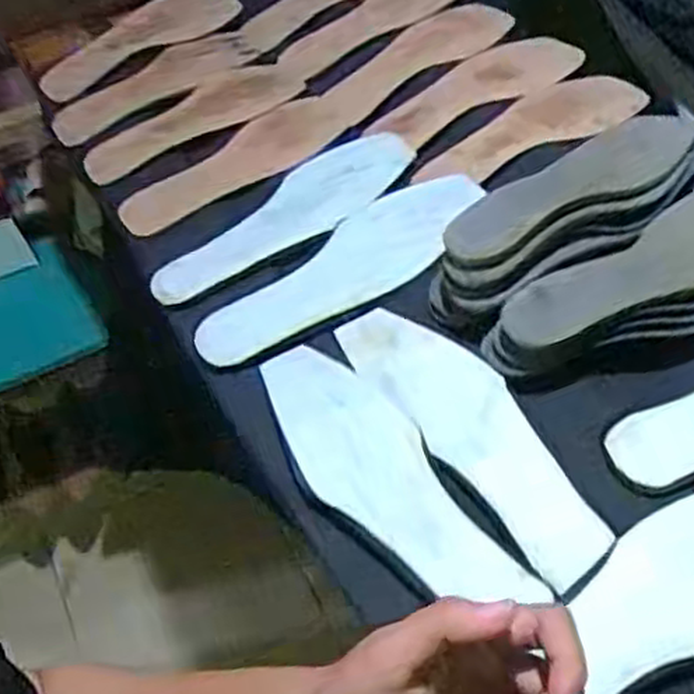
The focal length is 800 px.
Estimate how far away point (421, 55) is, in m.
0.833
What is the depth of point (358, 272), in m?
0.660
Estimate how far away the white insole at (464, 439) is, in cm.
55.5
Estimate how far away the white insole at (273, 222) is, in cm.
71.6
